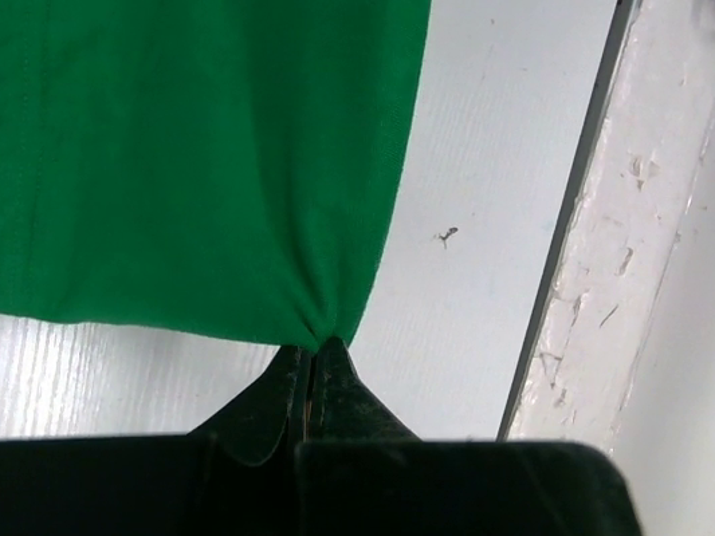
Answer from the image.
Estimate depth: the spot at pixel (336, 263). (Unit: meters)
0.158 m

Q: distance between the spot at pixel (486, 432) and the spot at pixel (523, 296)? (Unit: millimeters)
87 mm

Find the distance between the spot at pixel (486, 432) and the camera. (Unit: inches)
12.8 in

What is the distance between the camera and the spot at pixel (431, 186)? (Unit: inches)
11.3 in

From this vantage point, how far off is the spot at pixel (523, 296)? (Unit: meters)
0.321 m

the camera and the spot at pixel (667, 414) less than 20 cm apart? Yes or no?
No

